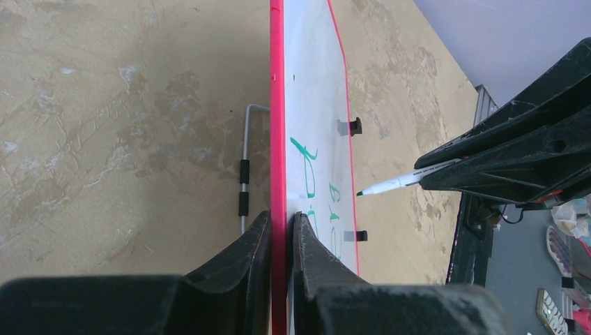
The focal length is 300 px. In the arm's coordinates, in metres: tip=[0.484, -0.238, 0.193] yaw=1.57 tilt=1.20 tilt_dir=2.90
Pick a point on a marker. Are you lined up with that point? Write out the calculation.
Marker: at (407, 179)
Going straight down, the gripper lands at: (194, 237)
Error right in the image ≈ 0.109 m
Error up in the image ≈ 0.038 m
Image right, in the arm's axes = (cos(yaw), sin(yaw)) = (cos(1.57), sin(1.57)) = (0.001, 1.000)
Image up, in the arm's axes = (-sin(yaw), cos(yaw)) = (-1.000, 0.001)
Move = error right * image right + error up * image up = 0.109 * (0.001, 1.000) + 0.038 * (-1.000, 0.001) = (-0.038, 0.109) m
Goal = tip + move = (0.484, -0.238) + (-0.038, 0.109) = (0.446, -0.129) m
Distance to move = sqrt((-0.038)^2 + 0.109^2) = 0.115 m
Lined up (within 0.02 m)? 0.115 >= 0.02, so no
